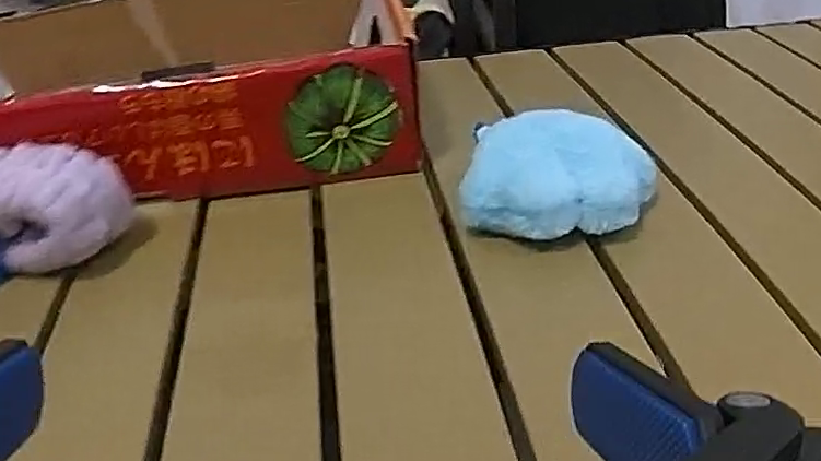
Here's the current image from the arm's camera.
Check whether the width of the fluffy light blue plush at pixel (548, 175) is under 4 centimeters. No
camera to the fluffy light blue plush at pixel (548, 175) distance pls 33.7 centimeters
